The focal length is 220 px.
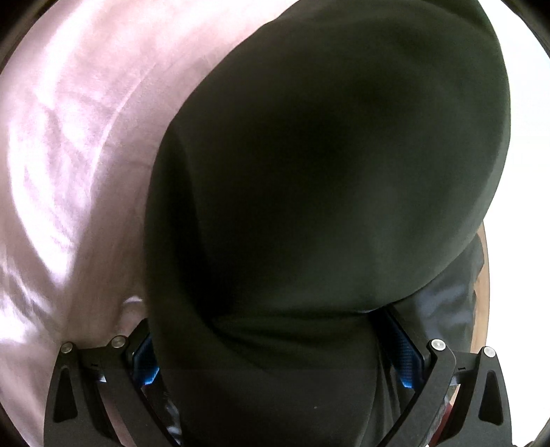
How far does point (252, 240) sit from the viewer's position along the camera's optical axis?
7.2 cm

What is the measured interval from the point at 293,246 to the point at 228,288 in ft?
0.092

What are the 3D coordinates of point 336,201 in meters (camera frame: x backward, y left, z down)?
(-0.068, -0.020, -0.007)

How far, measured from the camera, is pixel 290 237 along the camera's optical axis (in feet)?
0.234

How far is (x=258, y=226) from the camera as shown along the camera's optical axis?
0.235 ft

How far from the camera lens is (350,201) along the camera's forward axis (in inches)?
2.68

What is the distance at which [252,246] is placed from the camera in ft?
0.238

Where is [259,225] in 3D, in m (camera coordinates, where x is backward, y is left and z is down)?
(-0.072, 0.005, 0.001)

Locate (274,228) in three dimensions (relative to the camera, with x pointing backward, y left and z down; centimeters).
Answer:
(-7.1, 0.0, 0.2)

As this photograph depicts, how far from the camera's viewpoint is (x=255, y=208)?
2.80 inches

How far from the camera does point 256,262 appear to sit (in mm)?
73

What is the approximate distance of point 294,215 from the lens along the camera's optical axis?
7.0 centimetres

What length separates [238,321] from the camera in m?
0.076
